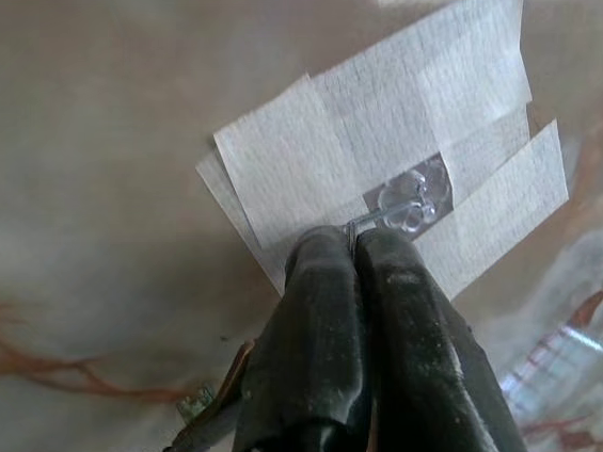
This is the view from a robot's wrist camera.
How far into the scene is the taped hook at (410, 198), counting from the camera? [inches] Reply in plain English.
The picture puts the taped hook at (410, 198) at a depth of 4.8 in.
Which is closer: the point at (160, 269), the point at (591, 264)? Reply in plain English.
Of the point at (160, 269) and the point at (591, 264), the lower depth value goes to the point at (160, 269).
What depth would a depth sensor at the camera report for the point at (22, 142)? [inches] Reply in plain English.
The point at (22, 142) lies at roughly 3.2 in from the camera.
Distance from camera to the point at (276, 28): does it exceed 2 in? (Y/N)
Y
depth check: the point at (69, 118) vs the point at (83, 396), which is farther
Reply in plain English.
Between the point at (69, 118) and the point at (83, 396), the greater distance from the camera belongs to the point at (83, 396).
